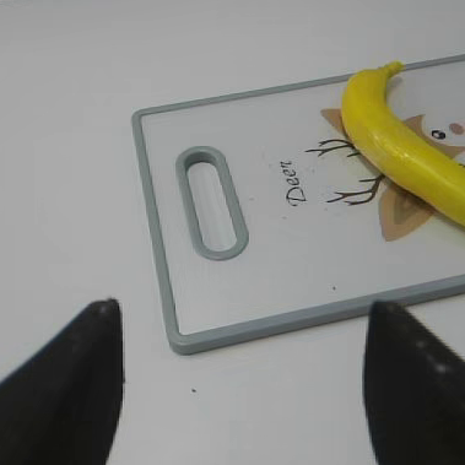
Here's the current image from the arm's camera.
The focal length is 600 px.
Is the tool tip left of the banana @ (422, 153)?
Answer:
Yes.
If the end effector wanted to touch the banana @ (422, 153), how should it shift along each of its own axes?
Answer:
Right by 5.2 inches, down by 2.2 inches, forward by 12.2 inches.
